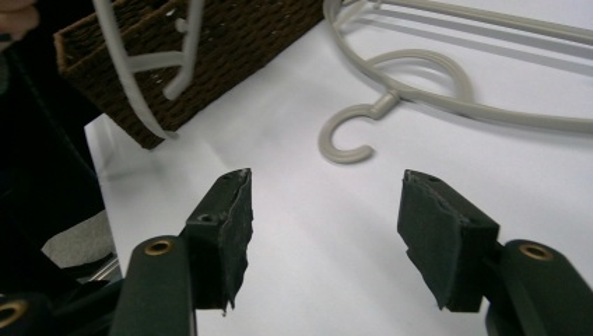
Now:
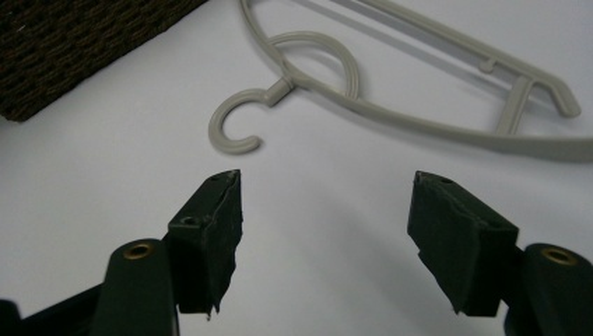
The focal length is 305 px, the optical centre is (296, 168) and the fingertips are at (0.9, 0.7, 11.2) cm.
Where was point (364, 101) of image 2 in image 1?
[471, 103]
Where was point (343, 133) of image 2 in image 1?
[458, 137]
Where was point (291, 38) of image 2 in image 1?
[389, 58]
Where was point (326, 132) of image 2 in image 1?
[439, 138]
